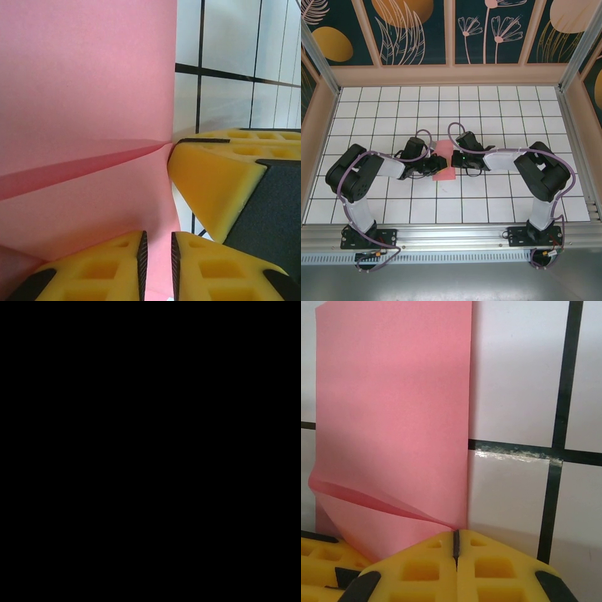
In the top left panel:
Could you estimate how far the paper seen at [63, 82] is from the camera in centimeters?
6.7 cm
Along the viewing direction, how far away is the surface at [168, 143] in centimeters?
11.3 cm
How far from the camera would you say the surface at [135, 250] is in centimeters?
7.5 cm
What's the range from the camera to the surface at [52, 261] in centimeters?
6.9 cm
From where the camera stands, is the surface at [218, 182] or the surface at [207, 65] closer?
the surface at [218, 182]
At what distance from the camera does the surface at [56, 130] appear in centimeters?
6.7 cm
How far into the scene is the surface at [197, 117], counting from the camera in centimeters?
13.3 cm
